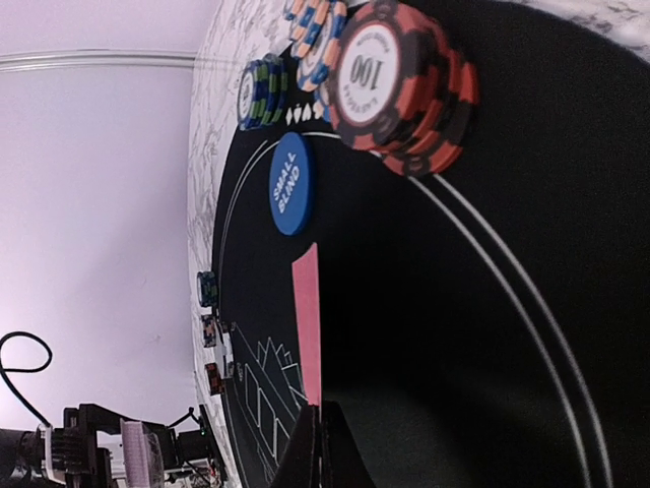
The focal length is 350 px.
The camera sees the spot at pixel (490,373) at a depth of 7cm.
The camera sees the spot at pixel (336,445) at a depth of 7cm.
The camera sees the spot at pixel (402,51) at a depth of 7cm.
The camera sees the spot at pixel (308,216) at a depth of 15cm.
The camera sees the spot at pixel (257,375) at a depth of 24cm.
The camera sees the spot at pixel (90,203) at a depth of 63cm.
